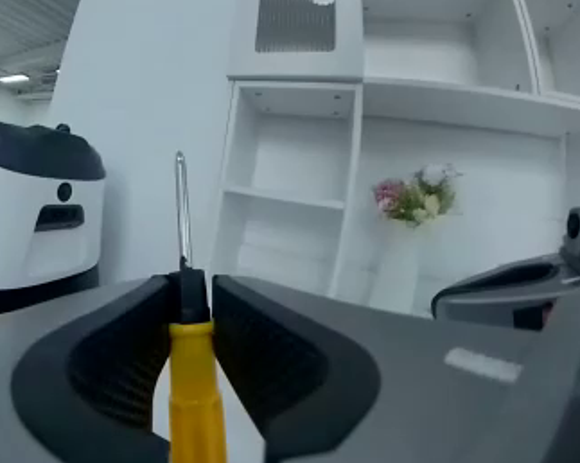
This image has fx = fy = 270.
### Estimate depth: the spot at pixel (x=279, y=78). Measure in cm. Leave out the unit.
52.3

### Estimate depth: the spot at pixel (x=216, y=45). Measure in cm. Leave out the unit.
75.3

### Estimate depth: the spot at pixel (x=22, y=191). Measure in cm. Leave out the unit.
40.3

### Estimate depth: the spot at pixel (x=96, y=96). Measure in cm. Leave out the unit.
85.3

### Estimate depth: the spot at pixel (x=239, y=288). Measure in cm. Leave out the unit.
10.7

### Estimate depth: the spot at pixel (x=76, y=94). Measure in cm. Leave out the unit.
86.9

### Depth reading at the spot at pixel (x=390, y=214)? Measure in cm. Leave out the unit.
60.8

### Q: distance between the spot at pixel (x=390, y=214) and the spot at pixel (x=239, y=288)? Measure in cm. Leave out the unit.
55.4

